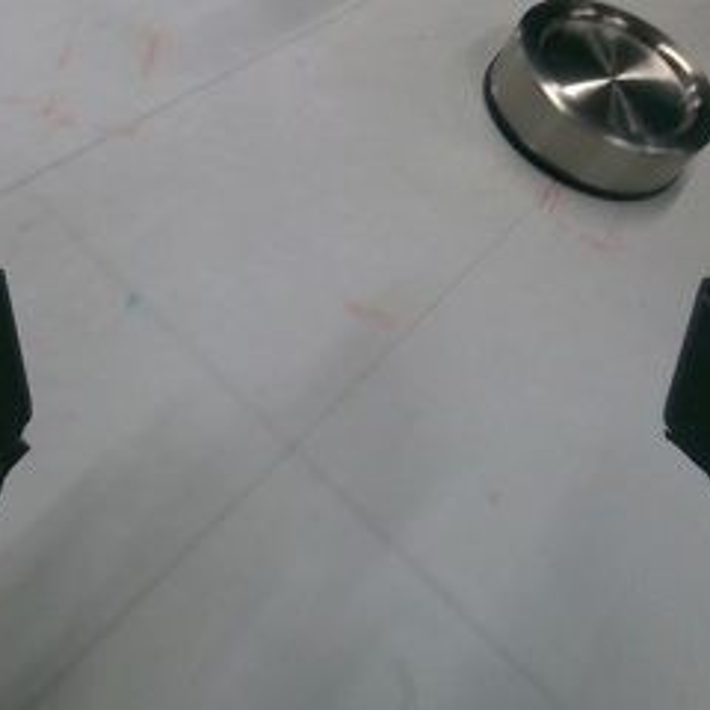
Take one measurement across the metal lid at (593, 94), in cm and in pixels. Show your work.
Physical size: about 6.7 cm
Endpoints: (510, 39), (690, 158)
Apparent size = sqrt((690 - 510)^2 + (158 - 39)^2) = 216 px
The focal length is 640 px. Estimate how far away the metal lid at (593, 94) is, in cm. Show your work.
Distance from the camera = focal length * physical size / apparent size = 640 * 6.7 / 216 = 19.9 cm
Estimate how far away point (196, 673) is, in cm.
11.5
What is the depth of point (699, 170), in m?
0.223
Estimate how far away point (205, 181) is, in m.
0.170
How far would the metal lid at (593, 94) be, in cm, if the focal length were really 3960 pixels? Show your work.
Distance from the camera = focal length * physical size / apparent size = 3960 * 6.7 / 216 = 122.8 cm
